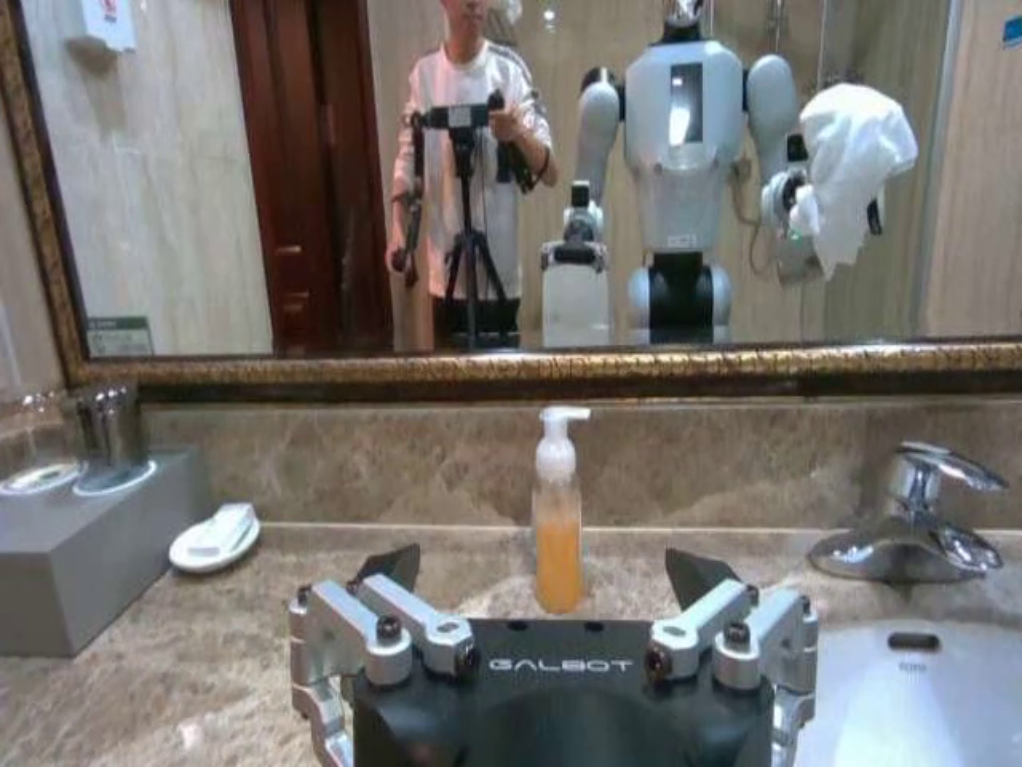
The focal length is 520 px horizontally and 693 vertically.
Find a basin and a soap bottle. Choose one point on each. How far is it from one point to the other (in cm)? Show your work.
Basin: pixel (911, 691), depth ≈ 50.3 cm
Soap bottle: pixel (554, 496), depth ≈ 51.9 cm
Gap in the image plane ≈ 37.4 cm
Depth gap = 51.9 − 50.3 = 1.6 cm
Straight-line distance = √(gap in the image plane² + depth gap²) = √(37.4² + 1.6²) = 37.4 cm
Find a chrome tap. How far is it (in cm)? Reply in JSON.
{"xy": [903, 544], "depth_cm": 51.1}
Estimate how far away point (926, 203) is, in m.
2.06
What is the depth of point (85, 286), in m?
0.80
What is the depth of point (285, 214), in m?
1.92
